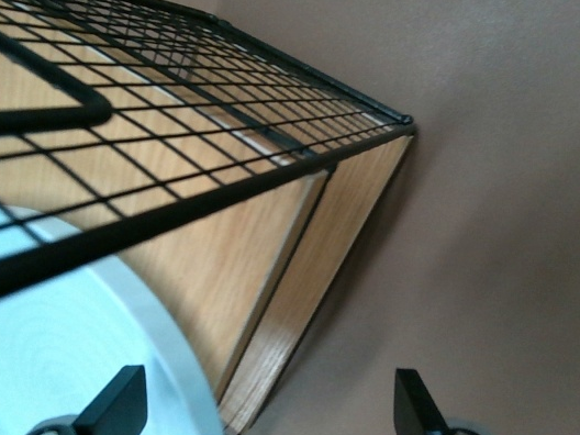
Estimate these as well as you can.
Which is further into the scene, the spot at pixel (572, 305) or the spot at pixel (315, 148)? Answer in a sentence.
The spot at pixel (572, 305) is the more distant one.
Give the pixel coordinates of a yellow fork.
This photo doesn't show any yellow fork.
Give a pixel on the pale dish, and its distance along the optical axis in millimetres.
(36, 375), 203 millimeters
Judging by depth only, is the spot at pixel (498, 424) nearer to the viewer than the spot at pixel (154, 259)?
No.
